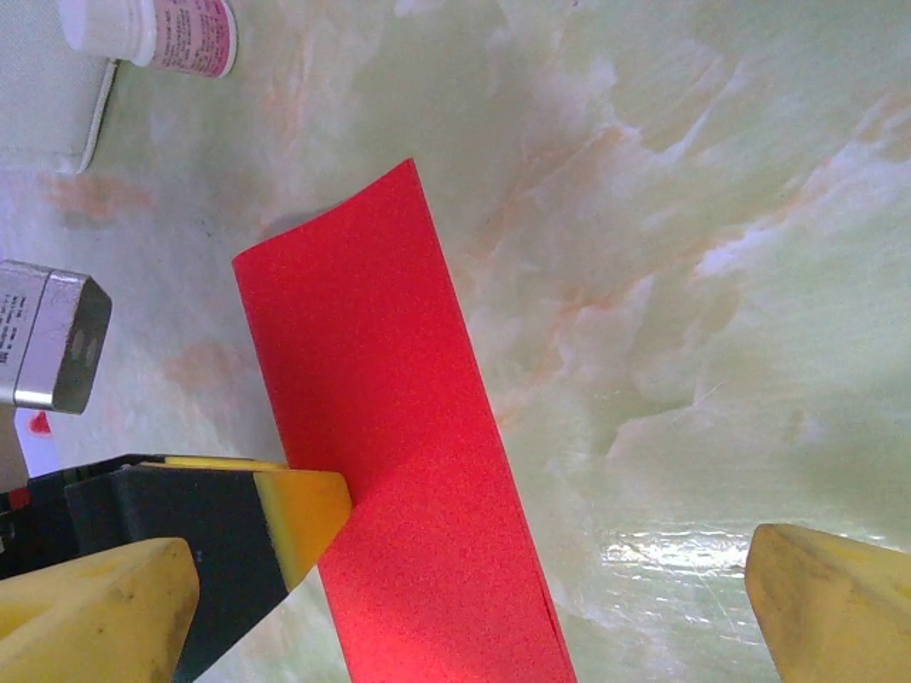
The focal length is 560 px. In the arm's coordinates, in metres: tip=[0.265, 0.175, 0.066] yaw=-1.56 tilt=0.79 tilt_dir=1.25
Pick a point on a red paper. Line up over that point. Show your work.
Red paper: at (437, 594)
Going straight down, the gripper lands at: (627, 459)
Gap right in the picture ≈ -0.068 m
Gap up in the picture ≈ -0.067 m
Picture right, in the arm's axes = (cos(yaw), sin(yaw)) = (cos(-1.56), sin(-1.56)) = (0.011, -1.000)
Picture up, in the arm's axes = (-sin(yaw), cos(yaw)) = (1.000, 0.011)
Move = gap right × picture right + gap up × picture up = -0.068 × (0.011, -1.000) + (-0.067) × (1.000, 0.011) = (-0.068, 0.067) m
New position = tip + move = (0.265, 0.175) + (-0.068, 0.067) = (0.197, 0.242) m
Distance to move = √((-0.068)² + 0.067²) = 0.095 m
Lined up before moving (within 0.02 m)? 0.095 ≥ 0.02, so no
